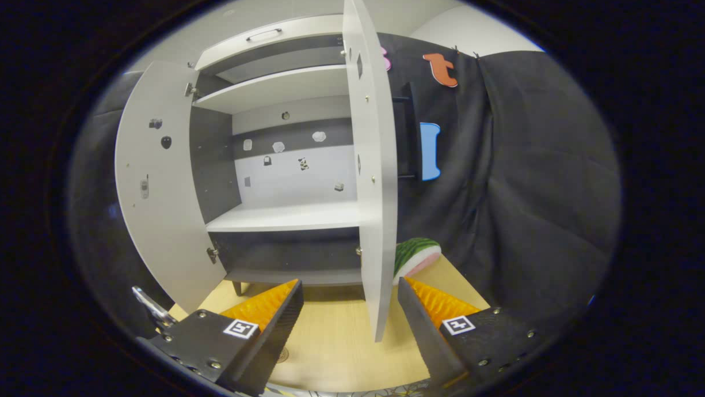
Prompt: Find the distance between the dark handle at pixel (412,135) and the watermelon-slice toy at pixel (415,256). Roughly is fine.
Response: About 23 in.

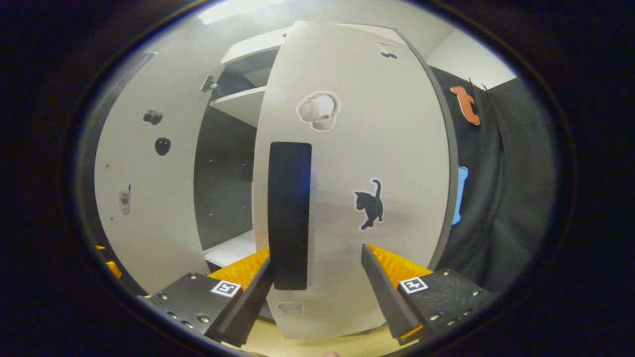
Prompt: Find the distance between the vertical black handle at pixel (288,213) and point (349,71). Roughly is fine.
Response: About 8 in.

